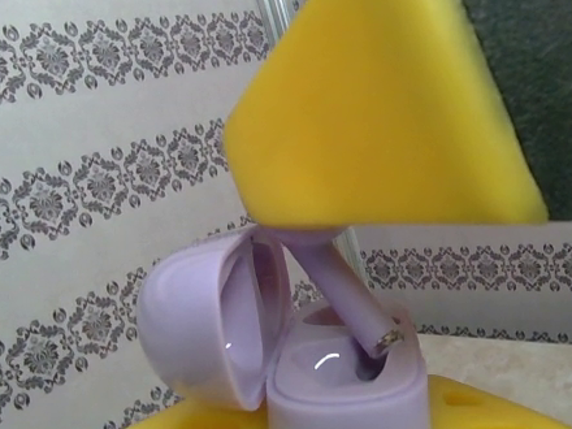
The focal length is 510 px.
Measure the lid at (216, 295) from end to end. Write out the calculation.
Actual size ≈ 2.3 cm
Endpoints: (185, 395), (237, 232)
Size in pixels = √((237 − 185)² + (395 − 232)²) = 171 px
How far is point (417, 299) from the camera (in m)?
0.82
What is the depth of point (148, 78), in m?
0.60
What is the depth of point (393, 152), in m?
0.05
